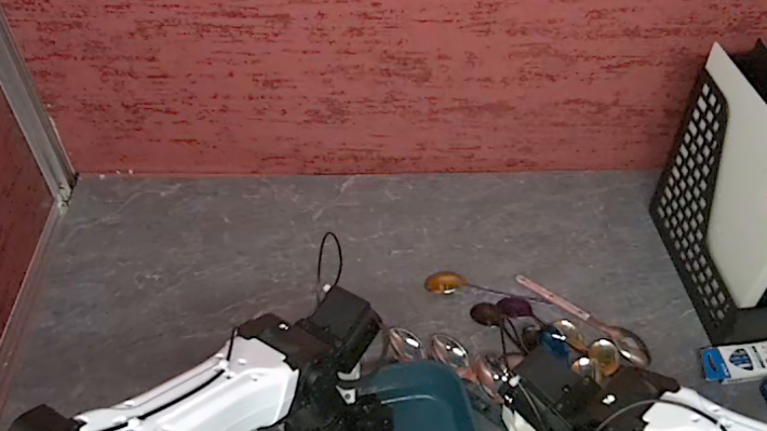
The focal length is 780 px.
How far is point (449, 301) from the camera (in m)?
1.086
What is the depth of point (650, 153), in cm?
121.9
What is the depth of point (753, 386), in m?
1.003
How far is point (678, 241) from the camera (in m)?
1.110
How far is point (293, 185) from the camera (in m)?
1.230
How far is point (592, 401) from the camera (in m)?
0.639
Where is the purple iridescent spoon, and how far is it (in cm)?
(509, 307), 107.7 cm
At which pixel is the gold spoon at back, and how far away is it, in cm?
(449, 282), 111.3 cm
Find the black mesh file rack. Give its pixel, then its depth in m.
(691, 207), 1.067 m
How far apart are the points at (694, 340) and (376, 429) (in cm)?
49.7
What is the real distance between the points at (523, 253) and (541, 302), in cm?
9.3
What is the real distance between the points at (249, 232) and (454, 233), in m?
0.306
